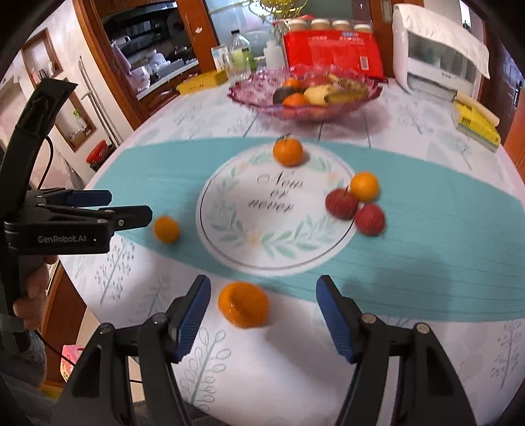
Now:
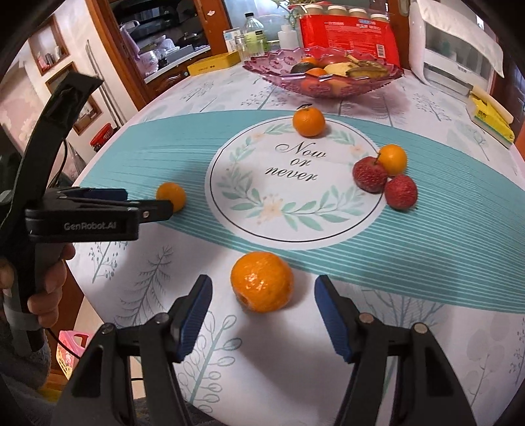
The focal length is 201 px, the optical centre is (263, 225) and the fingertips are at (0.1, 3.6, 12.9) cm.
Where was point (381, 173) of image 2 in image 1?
[351, 203]
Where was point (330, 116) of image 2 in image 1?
[310, 141]
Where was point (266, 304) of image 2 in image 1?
[250, 321]
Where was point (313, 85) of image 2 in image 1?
[292, 114]
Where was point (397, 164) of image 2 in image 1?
[367, 192]
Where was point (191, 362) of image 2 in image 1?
[190, 370]
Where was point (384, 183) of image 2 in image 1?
[354, 211]
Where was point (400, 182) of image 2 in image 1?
[368, 211]
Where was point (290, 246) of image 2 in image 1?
[269, 272]
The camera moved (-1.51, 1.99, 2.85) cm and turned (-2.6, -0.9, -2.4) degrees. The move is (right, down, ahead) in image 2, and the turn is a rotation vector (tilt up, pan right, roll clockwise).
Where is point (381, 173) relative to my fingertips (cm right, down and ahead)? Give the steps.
Same point in image 1: (351, 203)
Lens distortion: too large to triangulate
Depth ≈ 14.9 cm
Right of the camera ≈ 10.3 cm
Down from the camera ≈ -4.5 cm
Offset = (right, down, depth) − fingertips = (10.3, -4.5, 14.9) − (0.1, 3.6, 12.9) = (10.2, -8.1, 2.0) cm
Would closing now pinch that exact spot? no
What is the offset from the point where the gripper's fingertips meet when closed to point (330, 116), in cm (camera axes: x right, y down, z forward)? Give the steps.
Same point in image 1: (310, 141)
Lens distortion: too large to triangulate
Depth ≈ 24.7 cm
Right of the camera ≈ 9.6 cm
Down from the camera ≈ -15.8 cm
Offset = (right, down, depth) − fingertips = (9.6, -15.8, 24.7) − (0.1, 3.6, 12.9) = (9.5, -19.4, 11.8) cm
Would closing now pinch that exact spot? no
